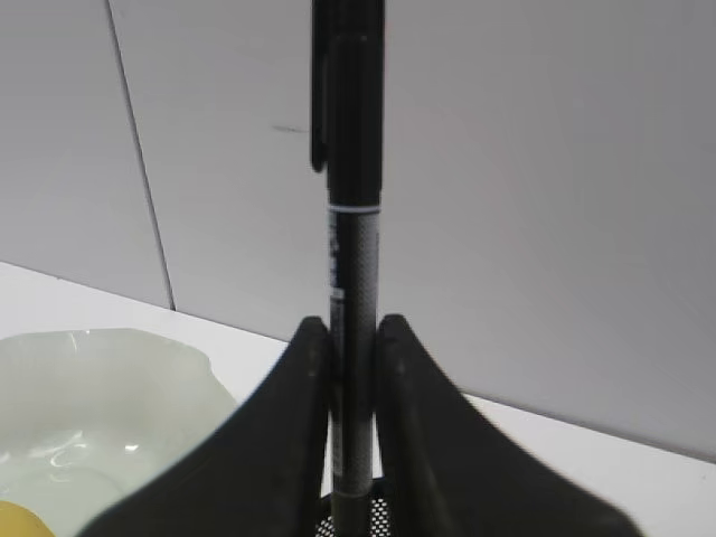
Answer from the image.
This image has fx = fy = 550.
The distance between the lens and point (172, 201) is 40cm.
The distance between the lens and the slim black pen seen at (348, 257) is 10cm.
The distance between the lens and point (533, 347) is 34cm.
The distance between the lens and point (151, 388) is 33cm.
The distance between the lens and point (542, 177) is 29cm.
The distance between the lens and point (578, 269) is 30cm.
